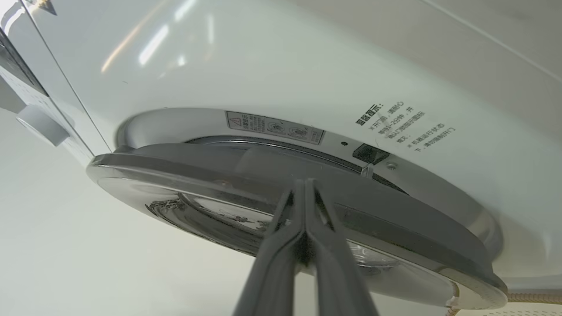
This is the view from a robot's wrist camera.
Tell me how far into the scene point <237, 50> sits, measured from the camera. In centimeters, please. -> 13.2 centimeters
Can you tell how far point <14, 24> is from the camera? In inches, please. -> 7.7 inches
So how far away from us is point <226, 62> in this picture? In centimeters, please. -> 14.0 centimeters
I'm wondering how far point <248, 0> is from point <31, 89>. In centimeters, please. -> 27.7 centimeters
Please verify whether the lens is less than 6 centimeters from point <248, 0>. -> no
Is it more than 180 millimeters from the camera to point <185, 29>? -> no
